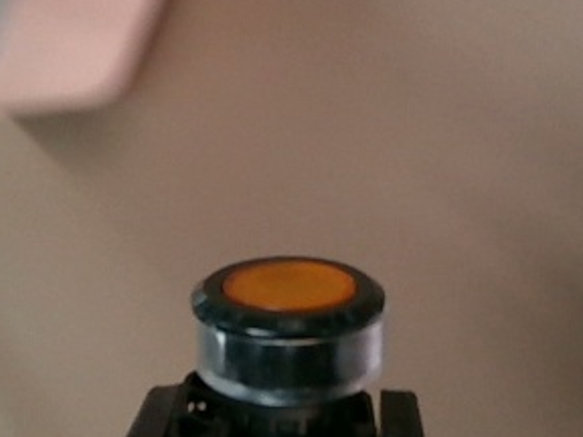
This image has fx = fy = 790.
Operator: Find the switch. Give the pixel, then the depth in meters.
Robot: (288, 348), 0.13 m
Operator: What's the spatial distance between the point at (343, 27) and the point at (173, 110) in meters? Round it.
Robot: roughly 0.14 m
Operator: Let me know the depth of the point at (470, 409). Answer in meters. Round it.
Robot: roughly 0.42 m
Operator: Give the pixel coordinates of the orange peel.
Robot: I can't tell, because I don't see any orange peel.
